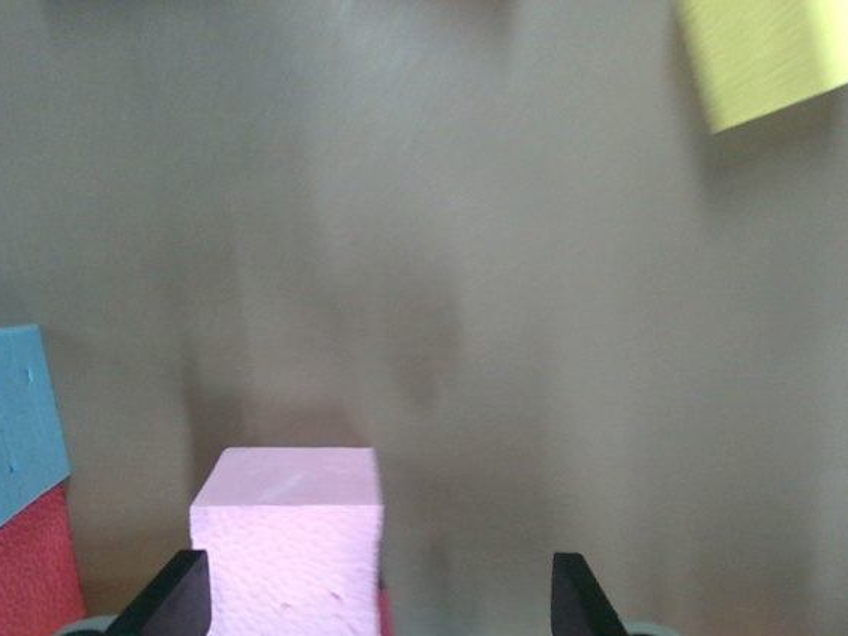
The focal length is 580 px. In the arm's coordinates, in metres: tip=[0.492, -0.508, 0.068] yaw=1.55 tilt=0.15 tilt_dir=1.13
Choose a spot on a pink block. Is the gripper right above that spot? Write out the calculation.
Pink block: pixel (284, 518)
Going straight down, the gripper lands at: (377, 558)
Offset right in the picture ≈ -0.027 m
Offset up in the picture ≈ 0.016 m
Picture right, in the arm's axes = (cos(yaw), sin(yaw)) = (cos(1.55), sin(1.55)) = (0.021, 1.000)
Picture up, in the arm's axes = (-sin(yaw), cos(yaw)) = (-1.000, 0.021)
Move = offset right × picture right + offset up × picture up = -0.027 × (0.021, 1.000) + 0.016 × (-1.000, 0.021) = (-0.017, -0.027) m
Goal = tip + move = (0.492, -0.508) + (-0.017, -0.027) = (0.475, -0.535) m
Distance to move = √((-0.017)² + (-0.027)²) = 0.032 m
Lined up (within 0.02 m)? 0.032 ≥ 0.02, so no
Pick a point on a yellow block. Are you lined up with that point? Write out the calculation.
Yellow block: pixel (764, 56)
Going straight down, the gripper lands at: (377, 558)
Offset right in the picture ≈ 0.147 m
Offset up in the picture ≈ 0.163 m
Picture right, in the arm's axes = (cos(yaw), sin(yaw)) = (cos(1.55), sin(1.55)) = (0.021, 1.000)
Picture up, in the arm's axes = (-sin(yaw), cos(yaw)) = (-1.000, 0.021)
Move = offset right × picture right + offset up × picture up = 0.147 × (0.021, 1.000) + 0.163 × (-1.000, 0.021) = (-0.160, 0.150) m
Goal = tip + move = (0.492, -0.508) + (-0.160, 0.150) = (0.332, -0.358) m
Distance to move = √((-0.160)² + 0.150²) = 0.219 m
Lined up (within 0.02 m)? 0.219 ≥ 0.02, so no
